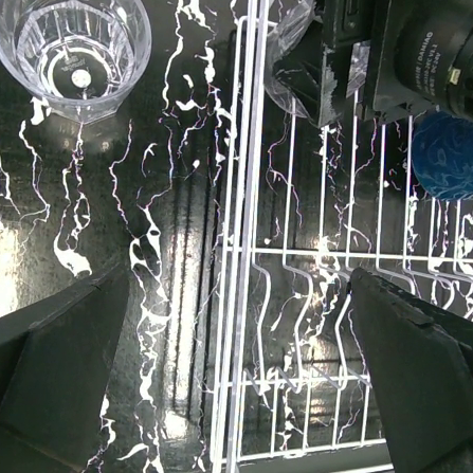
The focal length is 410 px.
Operator: Is the dark navy mug leftwards compared to the claw?
Robot: No.
Operator: Give the along-axis distance from the fingertip plane to the dark navy mug. Give it in centimeters.
Robot: Around 17.5 centimeters to go.
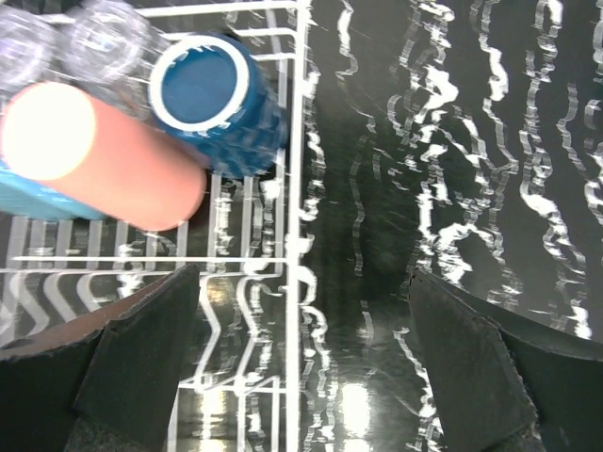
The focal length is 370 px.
Operator: Is the salmon-pink tumbler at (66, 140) leftwards compared to the claw?
Robot: Yes.
Operator: Give the along-axis distance from the fingertip plane to the salmon-pink tumbler. Give it in centimeters.
Robot: Around 9.6 centimeters to go.
